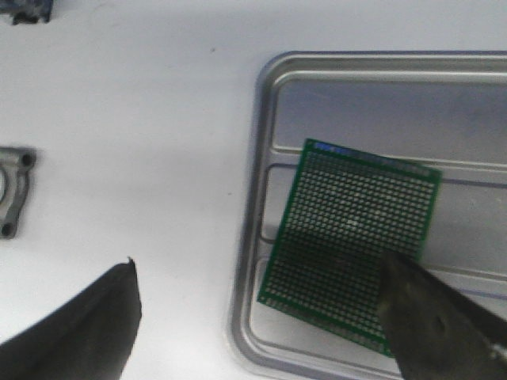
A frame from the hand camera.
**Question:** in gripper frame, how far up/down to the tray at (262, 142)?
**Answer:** It's 21 mm up.

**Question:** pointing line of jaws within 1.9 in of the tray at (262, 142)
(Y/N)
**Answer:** Y.

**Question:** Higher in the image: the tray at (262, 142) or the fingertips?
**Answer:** In the image, the tray at (262, 142) appears higher than the fingertips.

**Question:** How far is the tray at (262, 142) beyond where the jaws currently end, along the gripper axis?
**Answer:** Something like 90 mm.

